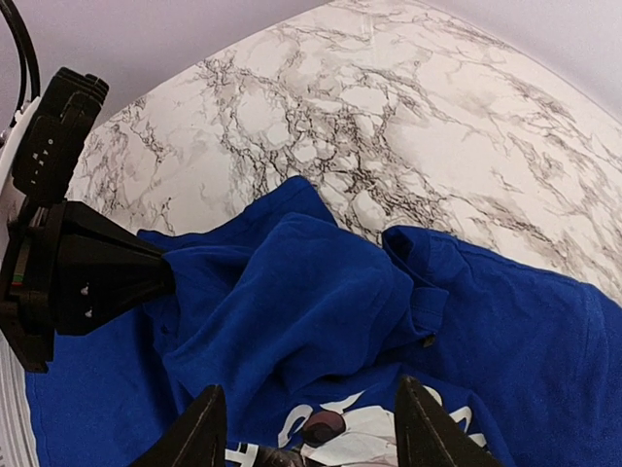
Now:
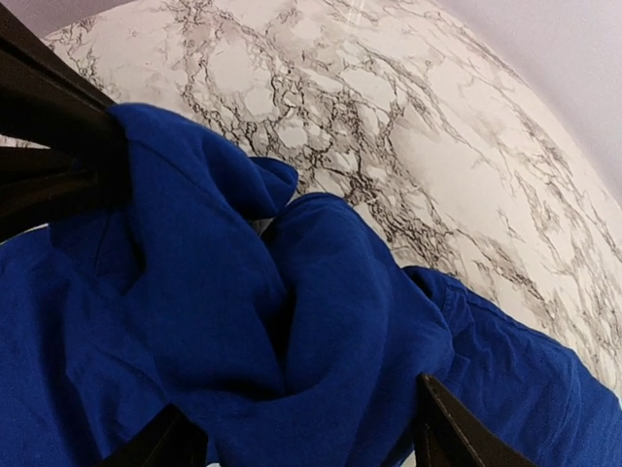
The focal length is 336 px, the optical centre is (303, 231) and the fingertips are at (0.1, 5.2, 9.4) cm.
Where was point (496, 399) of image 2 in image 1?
[505, 336]
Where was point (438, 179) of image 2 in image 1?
[429, 157]
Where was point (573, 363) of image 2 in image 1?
[590, 296]
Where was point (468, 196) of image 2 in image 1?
[460, 165]
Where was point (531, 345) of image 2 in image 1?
[534, 282]
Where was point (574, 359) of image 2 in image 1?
[593, 293]
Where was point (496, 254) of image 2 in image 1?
[492, 208]
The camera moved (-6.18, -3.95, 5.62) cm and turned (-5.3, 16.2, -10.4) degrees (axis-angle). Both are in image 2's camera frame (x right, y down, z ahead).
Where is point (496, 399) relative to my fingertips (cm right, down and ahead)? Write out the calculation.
Match in image 1: (505, 336)
Lens distortion: too large to triangulate
Depth by eye ≈ 17.8 cm
Right of the camera ≈ 12.8 cm
Down from the camera ≈ 11.1 cm
From the fingertips = (right, down, depth) − fingertips = (12.8, 11.1, 17.8) − (0.1, 5.2, 9.4) = (12.7, 5.9, 8.4) cm
Between the fingers? no
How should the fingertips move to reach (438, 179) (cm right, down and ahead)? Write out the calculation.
Match in image 1: (429, 157)
Lens distortion: small
Without the rotation = (429, 157) rotated by (5.3, -16.2, 10.4) degrees = (344, 145)
Parallax in x = 344 − 438 = -94 px
Pixels from centre = 344 − 303 = 41 px
Depth = (focal length × move right − pixels from centre × move ahead) ÷ parallax = (336 × (-6.18) − 41 × 5.62) ÷ (-94) = (-2076.48 − 230.42) ÷ (-94) = -2306.9 ÷ (-94) = 24.5 cm
Right of the camera ≈ 10.6 cm
Down from the camera ≈ -4.0 cm
From the fingertips = (right, down, depth) − fingertips = (10.6, -4.0, 24.5) − (0.1, 5.2, 9.4) = (10.5, -9.2, 15.1) cm
Between the fingers? no
